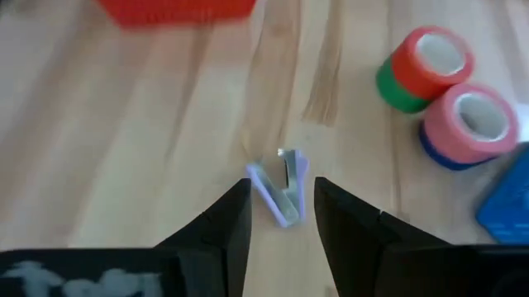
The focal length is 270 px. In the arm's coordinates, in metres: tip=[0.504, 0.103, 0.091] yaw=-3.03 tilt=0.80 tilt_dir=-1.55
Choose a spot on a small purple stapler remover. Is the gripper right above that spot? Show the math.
Small purple stapler remover: at (281, 191)
Going straight down, the gripper lands at: (265, 229)
Gap right in the image ≈ 0.010 m
Gap up in the image ≈ 0.026 m
Image right, in the arm's axes = (cos(yaw), sin(yaw)) = (cos(-3.03), sin(-3.03)) = (-0.994, -0.111)
Image up, in the arm's axes = (-sin(yaw), cos(yaw)) = (0.111, -0.994)
Move = gap right · image right + gap up · image up = 0.010 · (-0.994, -0.111) + 0.026 · (0.111, -0.994) = (-0.007, -0.027) m
Target = tip + move = (0.504, 0.103) + (-0.007, -0.027) = (0.497, 0.076) m
Distance to move = √((-0.007)² + (-0.027)²) = 0.028 m
Lined up (within 0.02 m)? 0.028 ≥ 0.02, so no
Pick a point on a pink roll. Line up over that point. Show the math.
Pink roll: at (471, 124)
Going straight down, the gripper lands at: (265, 229)
Gap right in the image ≈ 0.156 m
Gap up in the image ≈ 0.076 m
Image right, in the arm's axes = (cos(yaw), sin(yaw)) = (cos(-3.03), sin(-3.03)) = (-0.994, -0.111)
Image up, in the arm's axes = (-sin(yaw), cos(yaw)) = (0.111, -0.994)
Move = gap right · image right + gap up · image up = 0.156 · (-0.994, -0.111) + 0.076 · (0.111, -0.994) = (-0.147, -0.093) m
Target = tip + move = (0.504, 0.103) + (-0.147, -0.093) = (0.357, 0.010) m
Distance to move = √((-0.147)² + (-0.093)²) = 0.174 m
Lined up to begin with (within 0.02 m)? 0.174 ≥ 0.02, so no
